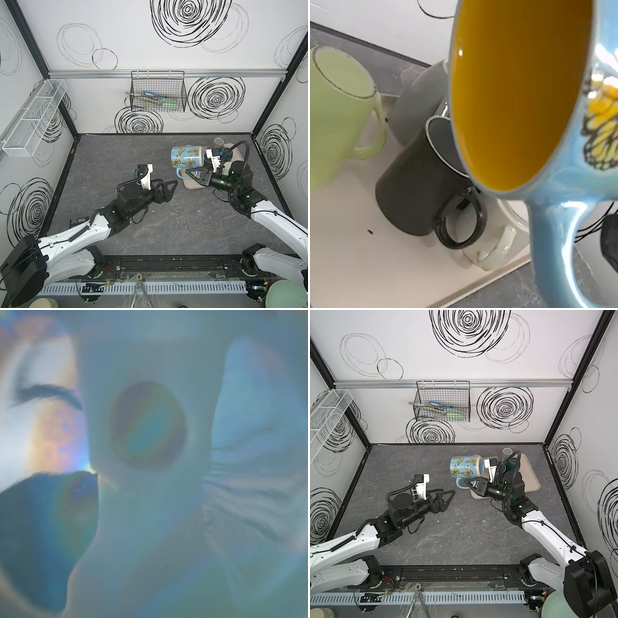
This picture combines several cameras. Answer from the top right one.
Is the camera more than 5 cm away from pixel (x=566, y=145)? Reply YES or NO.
YES

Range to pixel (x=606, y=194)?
Depth: 12.0 cm.

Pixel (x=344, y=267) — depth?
The camera is 38.4 cm from pixel (x=344, y=267).

